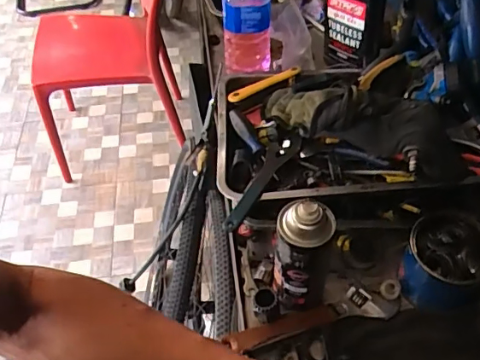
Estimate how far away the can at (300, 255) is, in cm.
58.0
